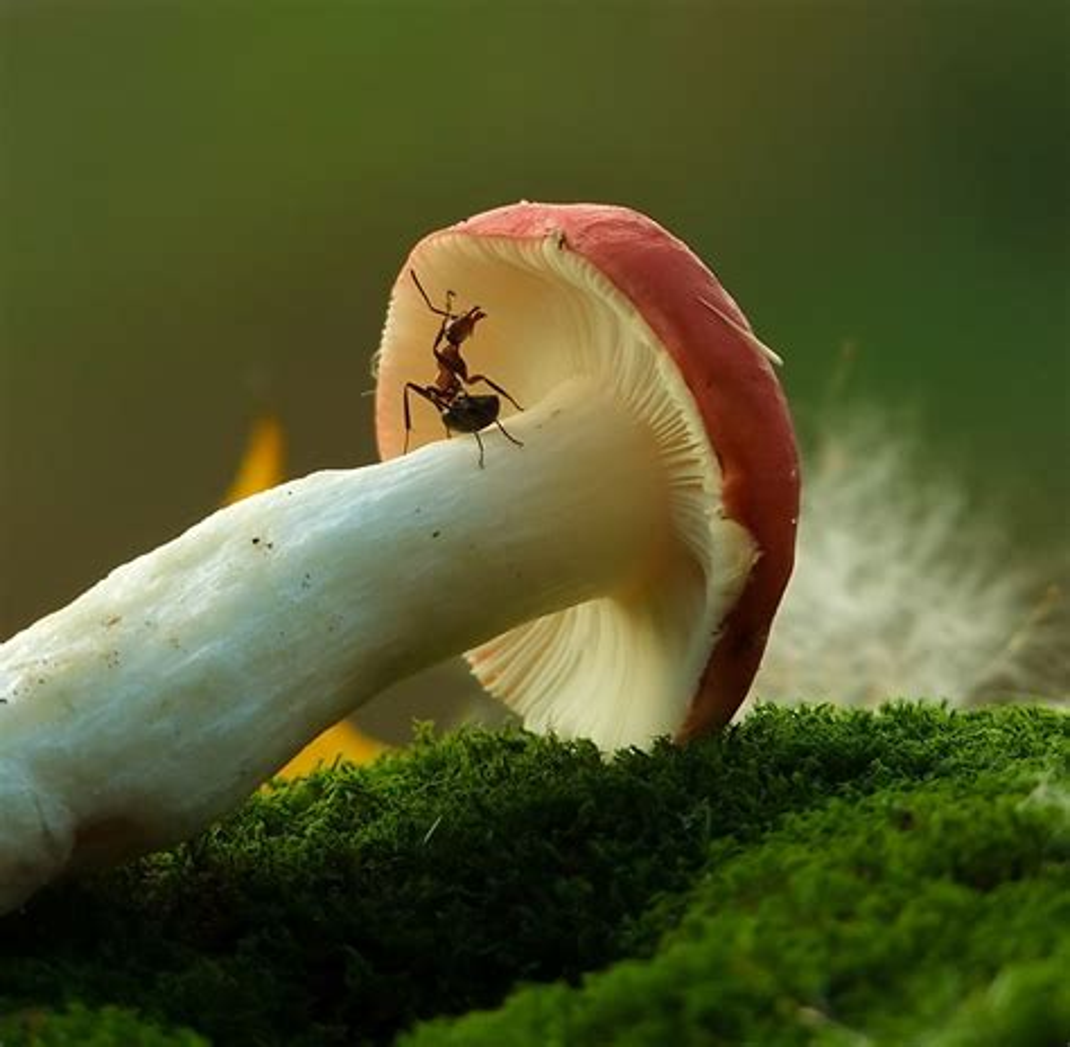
- Please tell me the depth of the red mushroom cap as seen from the camera.
- 12.3 centimeters
- Please tell me the depth of the black ant @ 457,377 as seen from the camera.
- 14.0 centimeters
- Please tell me the depth of the spot at pixel 583,558 as seen from the camera.
- 13.3 centimeters
- Please tell me the depth of the spot at pixel 723,323 as seen from the camera.
- 12.5 centimeters
- Please tell me the depth of the spot at pixel 1055,894 as seen from the camera.
- 10.2 centimeters
- Please tell me the depth of the spot at pixel 569,450 as seen from the camera.
- 13.3 centimeters
- I'm wondering how far the black ant @ 457,377 is from the red mushroom cap @ 714,393.
- 2.1 centimeters
- Between the spot at pixel 723,323 and the spot at pixel 583,558, what's the distance?
- 1.6 centimeters
